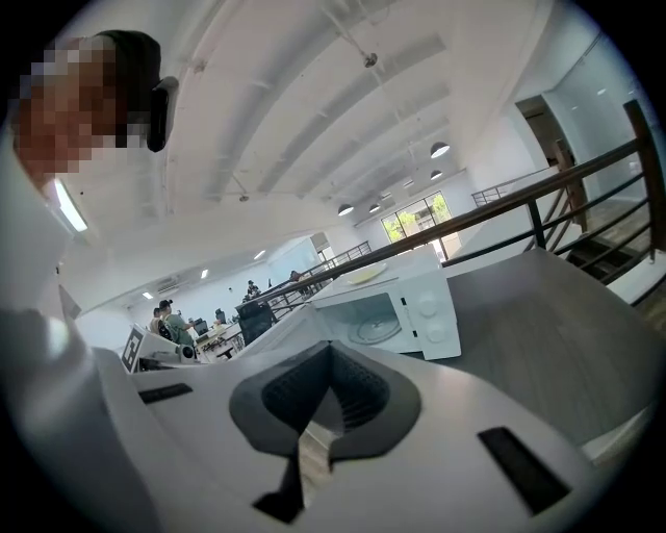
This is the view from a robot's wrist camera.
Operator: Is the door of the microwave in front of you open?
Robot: Yes, it's open.
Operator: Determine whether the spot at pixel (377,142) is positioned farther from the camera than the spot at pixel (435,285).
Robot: Yes.
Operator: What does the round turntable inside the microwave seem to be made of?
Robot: Clear glass.
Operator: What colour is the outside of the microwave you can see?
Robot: The outside of the microwave is white.
